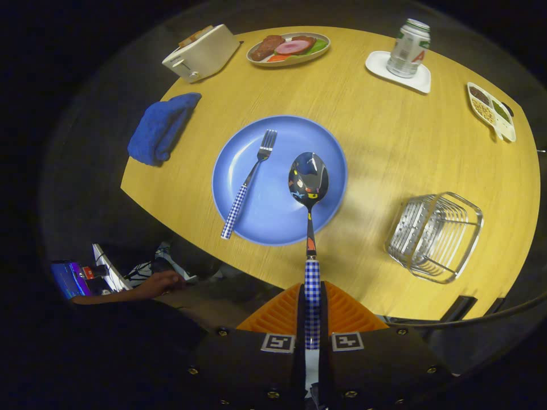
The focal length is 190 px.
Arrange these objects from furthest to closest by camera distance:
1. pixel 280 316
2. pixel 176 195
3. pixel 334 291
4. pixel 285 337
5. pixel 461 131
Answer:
pixel 176 195, pixel 461 131, pixel 334 291, pixel 280 316, pixel 285 337

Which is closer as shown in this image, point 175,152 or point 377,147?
point 377,147

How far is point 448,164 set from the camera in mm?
191

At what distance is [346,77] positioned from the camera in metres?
0.26

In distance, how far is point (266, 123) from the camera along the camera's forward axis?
0.27 metres

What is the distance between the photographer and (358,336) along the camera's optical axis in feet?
0.18

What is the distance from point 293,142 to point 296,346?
0.917 ft

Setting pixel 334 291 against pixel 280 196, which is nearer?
pixel 334 291

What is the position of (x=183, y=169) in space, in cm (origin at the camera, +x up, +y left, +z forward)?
(8.3, 18.8, 34.8)

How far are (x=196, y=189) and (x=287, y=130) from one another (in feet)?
0.66

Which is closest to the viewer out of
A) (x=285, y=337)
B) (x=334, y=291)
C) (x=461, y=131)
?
(x=285, y=337)

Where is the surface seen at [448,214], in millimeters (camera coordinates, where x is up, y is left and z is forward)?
(-13, -253, 185)

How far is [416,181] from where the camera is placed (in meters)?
0.21

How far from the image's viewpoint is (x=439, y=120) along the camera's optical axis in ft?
0.65

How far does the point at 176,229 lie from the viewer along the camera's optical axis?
1.163 ft

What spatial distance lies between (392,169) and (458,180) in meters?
0.12

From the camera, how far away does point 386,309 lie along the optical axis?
22.1cm

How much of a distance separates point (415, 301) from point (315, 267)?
0.24m

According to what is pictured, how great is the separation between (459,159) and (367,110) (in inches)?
7.35

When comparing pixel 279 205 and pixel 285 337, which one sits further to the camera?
pixel 279 205

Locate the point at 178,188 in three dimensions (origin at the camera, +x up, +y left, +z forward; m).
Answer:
(0.041, 0.200, 0.351)

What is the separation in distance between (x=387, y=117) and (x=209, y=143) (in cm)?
32.2

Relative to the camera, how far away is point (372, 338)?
0.05 metres
